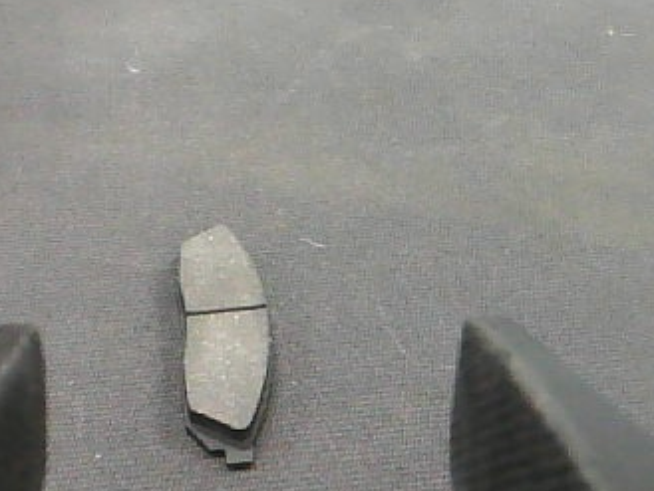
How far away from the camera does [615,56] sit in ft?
1.833

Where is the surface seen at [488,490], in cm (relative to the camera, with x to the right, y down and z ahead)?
(1.8, 2.7, 11.4)

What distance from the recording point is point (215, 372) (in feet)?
1.217

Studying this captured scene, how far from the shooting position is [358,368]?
0.394 meters

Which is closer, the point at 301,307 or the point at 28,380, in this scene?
the point at 28,380

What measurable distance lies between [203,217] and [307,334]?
3.12 inches

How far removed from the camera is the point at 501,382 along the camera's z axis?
10.7cm

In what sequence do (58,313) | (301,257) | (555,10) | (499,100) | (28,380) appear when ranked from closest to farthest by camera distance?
(28,380)
(58,313)
(301,257)
(499,100)
(555,10)

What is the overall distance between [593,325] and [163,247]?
0.183 metres

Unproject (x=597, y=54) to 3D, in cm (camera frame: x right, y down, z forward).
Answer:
(15.2, -10.8, 55.9)

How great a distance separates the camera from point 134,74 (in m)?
0.517

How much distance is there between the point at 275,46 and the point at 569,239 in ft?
0.644

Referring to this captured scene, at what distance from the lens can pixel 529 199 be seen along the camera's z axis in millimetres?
470

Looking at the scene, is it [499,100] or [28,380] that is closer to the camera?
[28,380]

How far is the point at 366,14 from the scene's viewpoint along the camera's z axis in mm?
573

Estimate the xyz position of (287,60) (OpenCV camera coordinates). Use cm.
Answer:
(-2.2, -10.2, 53.6)

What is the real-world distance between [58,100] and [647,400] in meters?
0.308

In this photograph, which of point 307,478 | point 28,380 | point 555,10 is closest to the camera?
point 28,380

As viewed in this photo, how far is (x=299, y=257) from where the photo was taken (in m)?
0.432

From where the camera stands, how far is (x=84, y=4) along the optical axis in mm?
561

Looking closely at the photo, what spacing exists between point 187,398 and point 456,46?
0.926 ft

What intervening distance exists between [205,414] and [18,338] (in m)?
0.252

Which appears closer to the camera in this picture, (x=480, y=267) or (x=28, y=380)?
(x=28, y=380)
